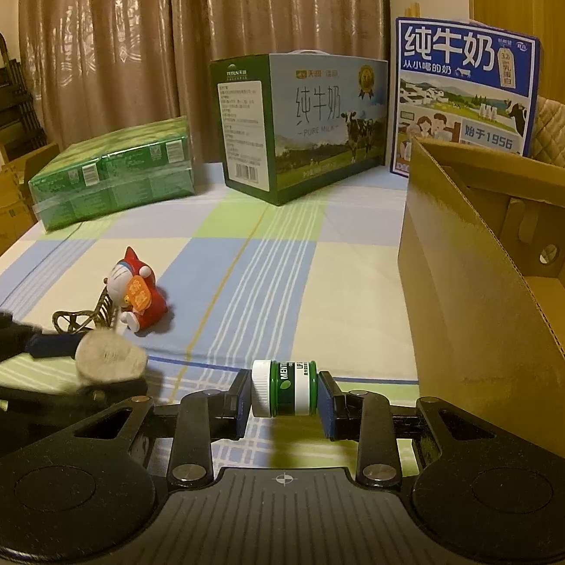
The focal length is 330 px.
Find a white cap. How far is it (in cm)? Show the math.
Position in the image: (261, 367)
Edges: (261, 360), (261, 417)
Size in the image = 417 - 360 = 57 px
Actual size ≈ 2.6 cm
Distance = focal length × actual size / size in the image = 330 × 2.6 / 57 = 15.1 cm
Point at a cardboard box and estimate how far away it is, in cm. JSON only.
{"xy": [302, 120], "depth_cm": 37.2}
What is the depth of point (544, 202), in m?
0.23
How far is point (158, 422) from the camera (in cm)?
8.4
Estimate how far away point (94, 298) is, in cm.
29.2
